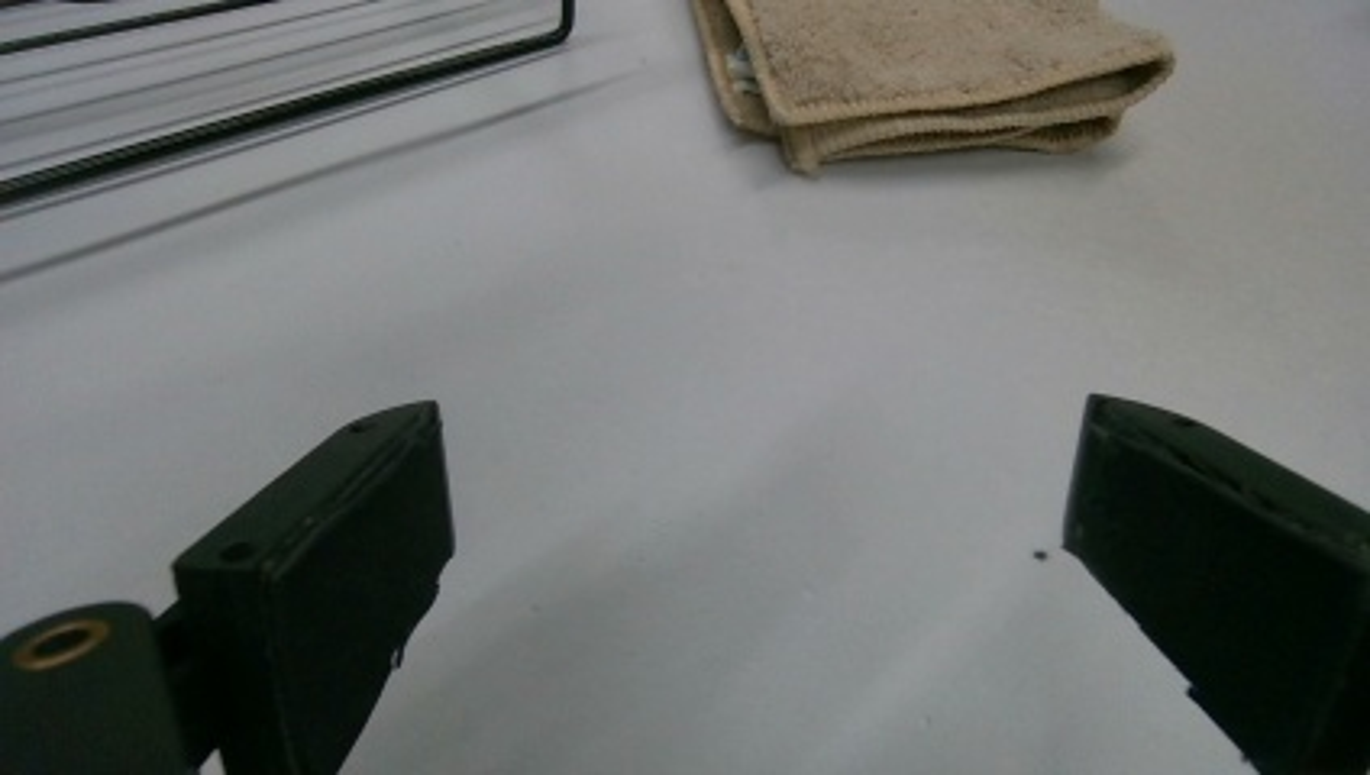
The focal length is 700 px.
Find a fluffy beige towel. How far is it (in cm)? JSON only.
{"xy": [848, 75], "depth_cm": 20.5}
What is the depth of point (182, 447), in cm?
13.4
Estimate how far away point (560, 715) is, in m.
0.115
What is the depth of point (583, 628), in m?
0.123
